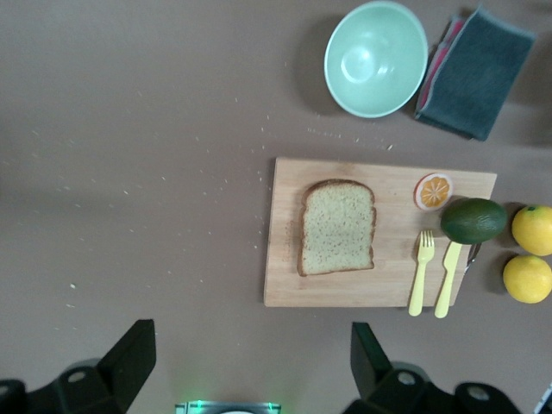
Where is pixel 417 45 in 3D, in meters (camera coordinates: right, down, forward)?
(0.160, -0.187, 0.380)

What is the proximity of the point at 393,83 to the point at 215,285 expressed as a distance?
38.3cm

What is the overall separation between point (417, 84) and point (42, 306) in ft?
1.999

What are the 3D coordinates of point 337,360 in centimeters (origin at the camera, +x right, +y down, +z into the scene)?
(10.8, 27.6, 60.5)

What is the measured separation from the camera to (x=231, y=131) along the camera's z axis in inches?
17.25

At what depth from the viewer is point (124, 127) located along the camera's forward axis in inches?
16.60

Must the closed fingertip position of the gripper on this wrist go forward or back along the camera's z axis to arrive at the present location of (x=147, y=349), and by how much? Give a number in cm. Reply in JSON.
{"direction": "back", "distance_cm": 2.0}

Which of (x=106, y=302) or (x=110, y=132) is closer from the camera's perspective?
(x=110, y=132)

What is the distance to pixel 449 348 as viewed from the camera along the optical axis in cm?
62.3

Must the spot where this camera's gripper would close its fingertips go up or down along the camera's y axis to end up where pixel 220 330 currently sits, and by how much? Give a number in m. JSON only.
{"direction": "down", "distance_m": 0.144}

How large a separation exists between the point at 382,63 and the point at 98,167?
0.389m

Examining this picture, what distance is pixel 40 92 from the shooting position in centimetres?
39.7

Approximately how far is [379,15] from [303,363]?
21.66 inches

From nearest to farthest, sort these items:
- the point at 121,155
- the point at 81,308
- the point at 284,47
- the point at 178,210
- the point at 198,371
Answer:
the point at 284,47 < the point at 121,155 < the point at 178,210 < the point at 81,308 < the point at 198,371

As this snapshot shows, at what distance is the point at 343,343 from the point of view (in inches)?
23.29

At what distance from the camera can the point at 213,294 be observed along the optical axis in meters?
0.527

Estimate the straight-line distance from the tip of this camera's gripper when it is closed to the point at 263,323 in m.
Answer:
0.415

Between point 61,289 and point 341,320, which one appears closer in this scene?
point 61,289

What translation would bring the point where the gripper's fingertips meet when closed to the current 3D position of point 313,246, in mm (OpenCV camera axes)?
(61, -6, 315)

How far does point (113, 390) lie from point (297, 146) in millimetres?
381

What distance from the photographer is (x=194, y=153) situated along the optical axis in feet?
1.455

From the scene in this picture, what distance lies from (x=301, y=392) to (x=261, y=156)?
457mm

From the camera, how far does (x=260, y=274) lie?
1.715ft

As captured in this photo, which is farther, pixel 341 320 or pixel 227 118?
pixel 341 320

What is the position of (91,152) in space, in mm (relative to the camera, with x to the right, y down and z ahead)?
(-241, -73, 428)

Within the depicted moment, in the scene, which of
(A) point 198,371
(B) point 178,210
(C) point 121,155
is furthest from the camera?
(A) point 198,371

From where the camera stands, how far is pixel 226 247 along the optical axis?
499 mm
